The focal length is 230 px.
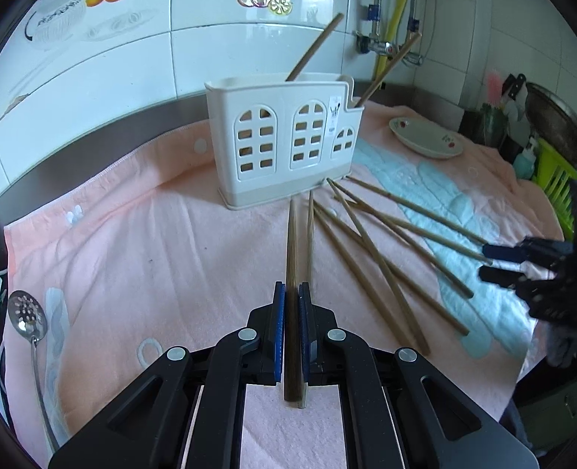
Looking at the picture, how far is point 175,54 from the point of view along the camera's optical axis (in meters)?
0.218

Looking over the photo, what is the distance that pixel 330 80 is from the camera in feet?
0.856

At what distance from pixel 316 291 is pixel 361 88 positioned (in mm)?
444

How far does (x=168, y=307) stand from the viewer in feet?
0.575

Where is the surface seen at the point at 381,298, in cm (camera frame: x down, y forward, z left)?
(5.8, 19.2, -8.4)

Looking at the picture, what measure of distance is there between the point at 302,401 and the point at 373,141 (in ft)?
1.502

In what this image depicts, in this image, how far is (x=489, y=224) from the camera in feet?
0.885

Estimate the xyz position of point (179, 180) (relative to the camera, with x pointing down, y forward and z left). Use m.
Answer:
(-0.077, 0.301, 0.158)

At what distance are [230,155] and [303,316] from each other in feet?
0.593

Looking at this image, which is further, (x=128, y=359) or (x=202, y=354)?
(x=128, y=359)

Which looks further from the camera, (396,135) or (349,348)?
(396,135)

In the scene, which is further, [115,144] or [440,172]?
[440,172]

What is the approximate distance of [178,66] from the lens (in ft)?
0.767

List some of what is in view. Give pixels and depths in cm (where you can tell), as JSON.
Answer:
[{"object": "white utensil holder", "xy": [286, 139], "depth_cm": 22.9}, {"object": "slotted spoon", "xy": [28, 318]}, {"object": "dark chopstick", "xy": [292, 244], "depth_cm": 22.6}]

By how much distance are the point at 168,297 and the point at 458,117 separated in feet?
2.375

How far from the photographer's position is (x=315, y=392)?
0.136 metres

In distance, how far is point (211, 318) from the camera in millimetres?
174

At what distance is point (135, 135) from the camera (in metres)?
0.245
